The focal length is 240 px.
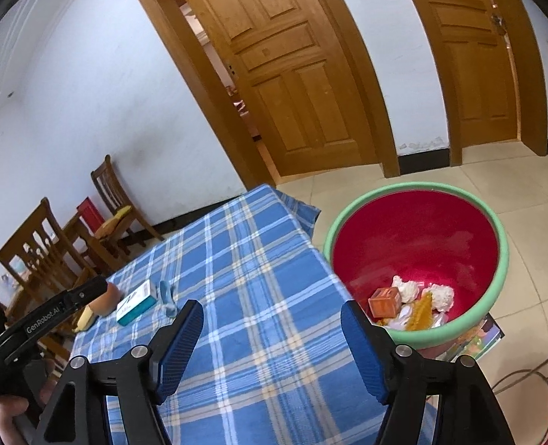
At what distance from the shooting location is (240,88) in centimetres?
146.3

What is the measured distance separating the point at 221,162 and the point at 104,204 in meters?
1.365

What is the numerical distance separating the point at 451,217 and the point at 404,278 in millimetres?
185

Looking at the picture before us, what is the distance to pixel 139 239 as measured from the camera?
6.732 ft

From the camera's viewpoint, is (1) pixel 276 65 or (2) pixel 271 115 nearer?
(1) pixel 276 65

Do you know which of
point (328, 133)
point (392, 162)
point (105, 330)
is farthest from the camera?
point (328, 133)

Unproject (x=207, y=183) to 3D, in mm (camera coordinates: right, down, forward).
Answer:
(-469, -280, 1606)

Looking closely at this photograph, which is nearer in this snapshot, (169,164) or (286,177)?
(169,164)

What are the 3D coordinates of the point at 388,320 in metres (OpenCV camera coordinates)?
(0.217, 0.182, 0.381)

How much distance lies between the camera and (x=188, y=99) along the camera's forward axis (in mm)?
1213

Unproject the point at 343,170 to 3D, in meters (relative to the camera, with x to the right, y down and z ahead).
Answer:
(0.477, -0.361, 1.556)

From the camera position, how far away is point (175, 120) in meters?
1.318

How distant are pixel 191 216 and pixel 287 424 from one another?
1.846 m

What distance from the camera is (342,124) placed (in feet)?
4.529

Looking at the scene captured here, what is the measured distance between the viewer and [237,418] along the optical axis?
0.152m

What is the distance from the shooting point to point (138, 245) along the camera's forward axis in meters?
2.111

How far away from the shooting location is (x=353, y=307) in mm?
99

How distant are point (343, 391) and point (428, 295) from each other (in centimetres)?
28.2

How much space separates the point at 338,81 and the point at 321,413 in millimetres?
1495

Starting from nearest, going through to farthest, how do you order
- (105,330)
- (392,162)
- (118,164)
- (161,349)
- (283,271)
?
(161,349), (283,271), (105,330), (392,162), (118,164)

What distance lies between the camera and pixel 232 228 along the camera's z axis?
416 millimetres

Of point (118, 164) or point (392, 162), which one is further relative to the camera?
point (118, 164)

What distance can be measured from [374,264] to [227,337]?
29.2cm
